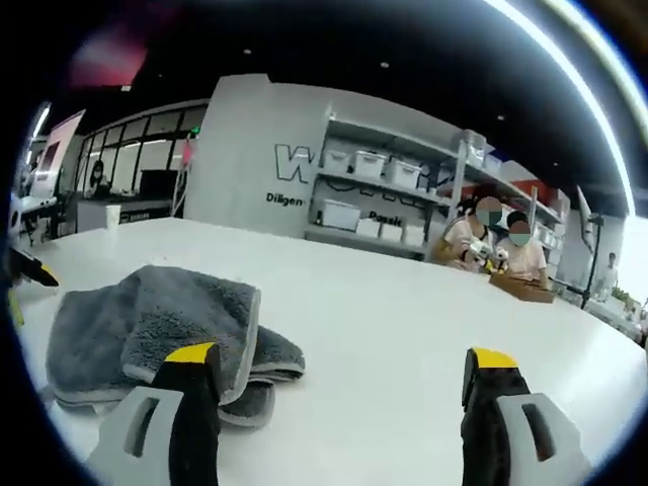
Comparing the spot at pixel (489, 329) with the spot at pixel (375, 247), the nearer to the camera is the spot at pixel (489, 329).
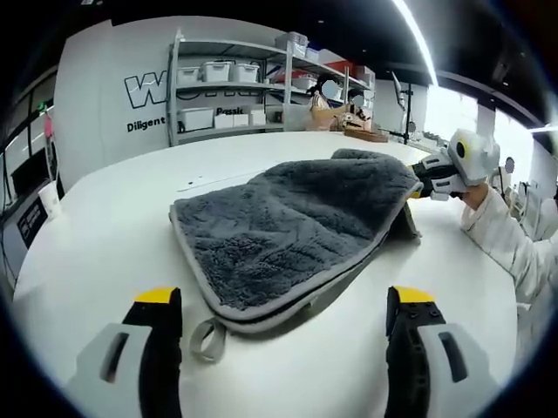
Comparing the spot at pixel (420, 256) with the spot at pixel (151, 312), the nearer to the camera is the spot at pixel (151, 312).
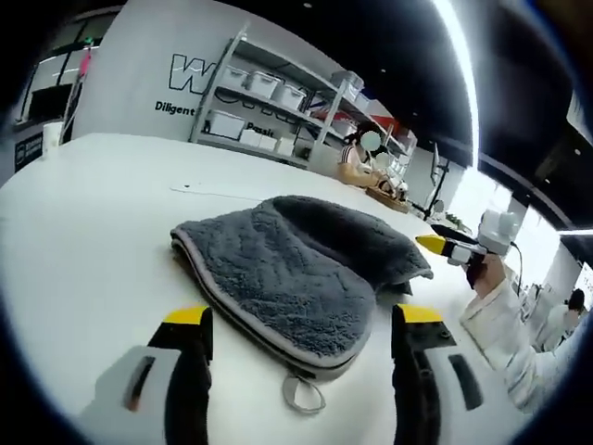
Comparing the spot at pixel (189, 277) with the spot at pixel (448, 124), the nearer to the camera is the spot at pixel (189, 277).
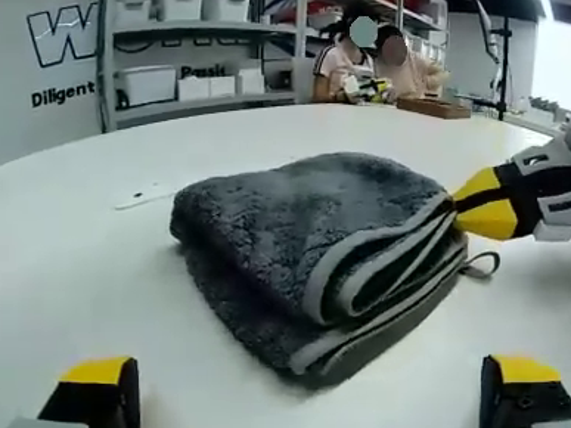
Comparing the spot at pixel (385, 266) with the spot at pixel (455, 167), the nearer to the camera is the spot at pixel (385, 266).
